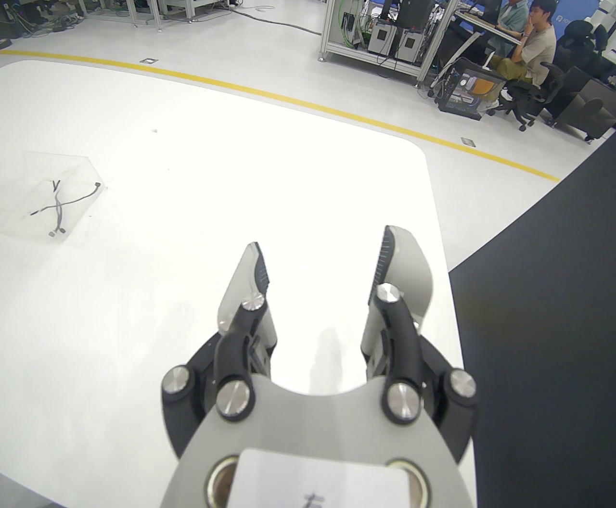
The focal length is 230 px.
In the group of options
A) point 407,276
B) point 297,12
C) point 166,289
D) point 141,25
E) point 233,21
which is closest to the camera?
point 407,276

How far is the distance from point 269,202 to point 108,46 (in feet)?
11.268

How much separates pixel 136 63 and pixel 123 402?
2968mm

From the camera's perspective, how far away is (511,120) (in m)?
2.545

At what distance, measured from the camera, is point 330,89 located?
2.237 m

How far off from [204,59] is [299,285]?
2923 mm

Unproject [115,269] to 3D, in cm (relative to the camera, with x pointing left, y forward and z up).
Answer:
(19.7, 22.3, -3.0)

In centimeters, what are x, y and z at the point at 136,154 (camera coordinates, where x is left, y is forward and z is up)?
(25.1, 32.0, 12.3)

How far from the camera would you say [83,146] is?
12.21 inches

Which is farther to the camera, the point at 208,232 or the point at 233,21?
the point at 233,21

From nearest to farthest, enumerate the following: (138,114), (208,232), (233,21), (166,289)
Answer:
1. (166,289)
2. (208,232)
3. (138,114)
4. (233,21)

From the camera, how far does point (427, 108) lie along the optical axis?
232.5 centimetres

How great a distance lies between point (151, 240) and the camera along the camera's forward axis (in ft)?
0.816

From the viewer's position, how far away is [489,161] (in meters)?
1.907

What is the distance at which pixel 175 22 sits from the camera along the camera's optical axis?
2791 millimetres

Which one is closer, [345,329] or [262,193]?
[345,329]

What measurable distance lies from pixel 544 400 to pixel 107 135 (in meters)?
0.795

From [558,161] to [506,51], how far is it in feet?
3.986

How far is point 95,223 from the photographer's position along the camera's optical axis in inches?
9.74

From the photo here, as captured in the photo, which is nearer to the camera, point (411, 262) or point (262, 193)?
point (411, 262)

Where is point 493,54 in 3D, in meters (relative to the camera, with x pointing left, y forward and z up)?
(-1.782, 2.054, 1.789)

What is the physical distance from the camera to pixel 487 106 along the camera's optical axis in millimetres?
2326

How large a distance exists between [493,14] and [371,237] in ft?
10.088
